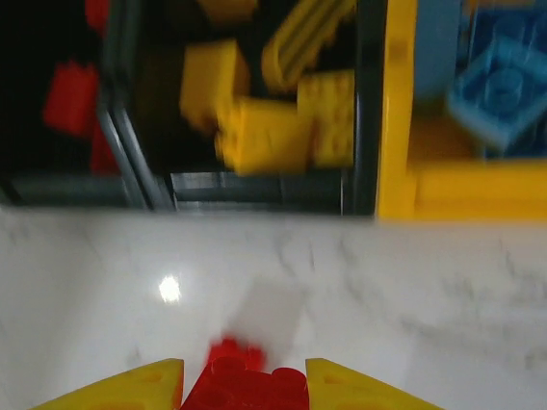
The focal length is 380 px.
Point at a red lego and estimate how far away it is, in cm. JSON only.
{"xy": [70, 101], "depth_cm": 24.3}
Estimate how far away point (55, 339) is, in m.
0.27
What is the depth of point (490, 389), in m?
0.18
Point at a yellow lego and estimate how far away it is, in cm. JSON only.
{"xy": [310, 26], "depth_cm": 20.1}
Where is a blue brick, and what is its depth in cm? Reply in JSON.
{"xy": [499, 98], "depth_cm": 15.8}
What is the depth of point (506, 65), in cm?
15.9
